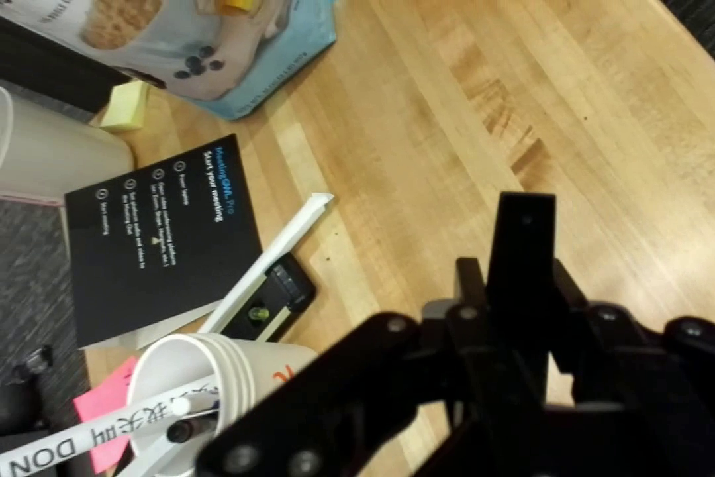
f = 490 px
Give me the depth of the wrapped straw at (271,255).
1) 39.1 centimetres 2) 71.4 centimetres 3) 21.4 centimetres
1) 39.1 centimetres

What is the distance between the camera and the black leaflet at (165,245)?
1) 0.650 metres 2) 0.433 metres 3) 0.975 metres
2) 0.433 metres

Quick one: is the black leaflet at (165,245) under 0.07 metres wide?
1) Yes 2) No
2) No

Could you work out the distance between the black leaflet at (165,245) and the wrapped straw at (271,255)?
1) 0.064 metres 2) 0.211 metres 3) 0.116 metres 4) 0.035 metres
3) 0.116 metres

